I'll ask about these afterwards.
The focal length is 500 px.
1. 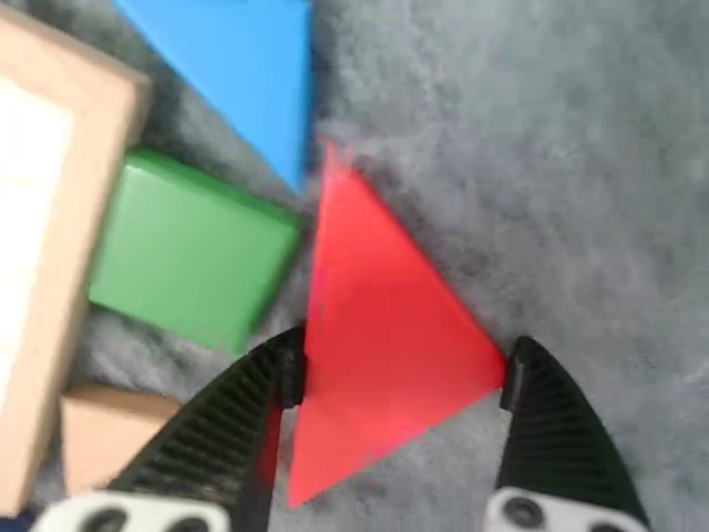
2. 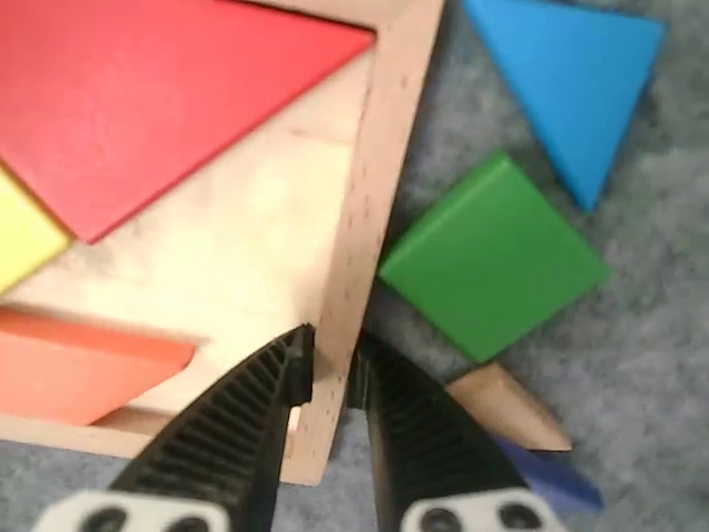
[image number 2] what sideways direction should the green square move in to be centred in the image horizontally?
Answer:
Left
